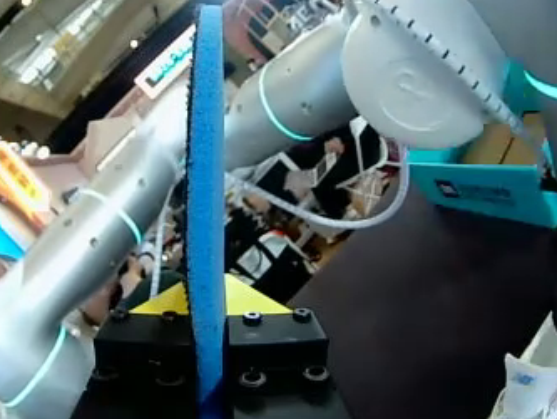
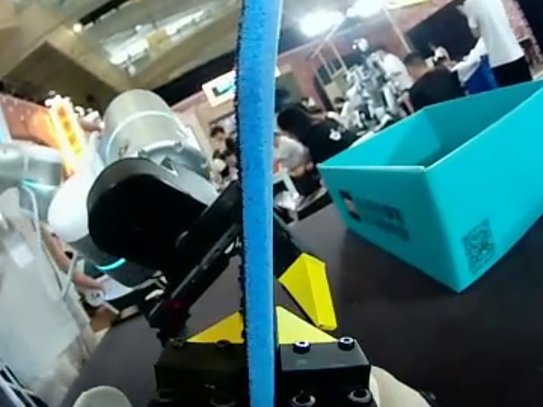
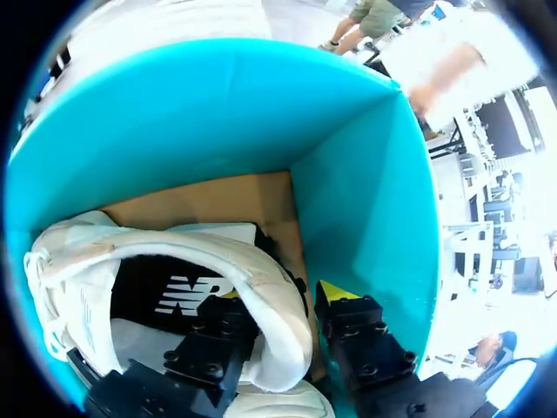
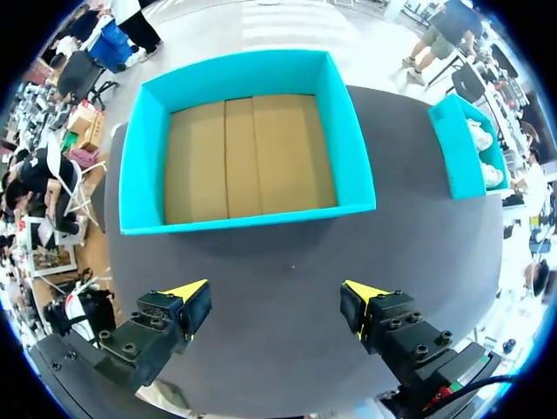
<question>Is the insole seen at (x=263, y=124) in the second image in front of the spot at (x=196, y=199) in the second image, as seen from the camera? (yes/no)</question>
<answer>Yes</answer>
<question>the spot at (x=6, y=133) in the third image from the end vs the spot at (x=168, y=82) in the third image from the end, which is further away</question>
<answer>The spot at (x=168, y=82) in the third image from the end is more distant.</answer>
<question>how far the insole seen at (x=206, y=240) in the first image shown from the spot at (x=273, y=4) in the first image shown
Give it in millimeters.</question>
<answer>About 6559 mm.</answer>
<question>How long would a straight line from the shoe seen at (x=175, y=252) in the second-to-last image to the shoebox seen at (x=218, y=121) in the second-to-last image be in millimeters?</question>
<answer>It's about 59 mm.</answer>
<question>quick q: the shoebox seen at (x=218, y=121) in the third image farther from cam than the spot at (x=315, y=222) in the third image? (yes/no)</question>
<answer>No</answer>
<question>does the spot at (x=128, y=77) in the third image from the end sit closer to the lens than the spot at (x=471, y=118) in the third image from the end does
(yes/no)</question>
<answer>No</answer>
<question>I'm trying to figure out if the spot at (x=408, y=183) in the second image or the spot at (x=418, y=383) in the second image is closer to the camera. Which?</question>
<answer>The spot at (x=418, y=383) in the second image is in front.</answer>
